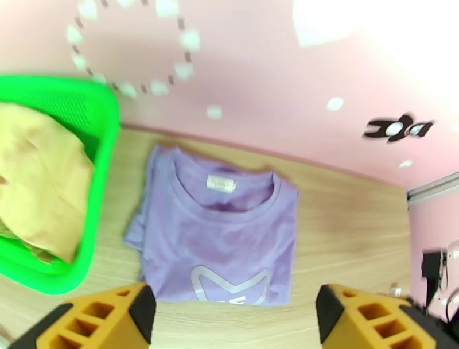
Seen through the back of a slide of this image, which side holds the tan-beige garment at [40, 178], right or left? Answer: Right
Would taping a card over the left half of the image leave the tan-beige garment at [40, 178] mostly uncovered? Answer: No
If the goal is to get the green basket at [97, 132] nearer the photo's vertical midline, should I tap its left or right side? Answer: Left
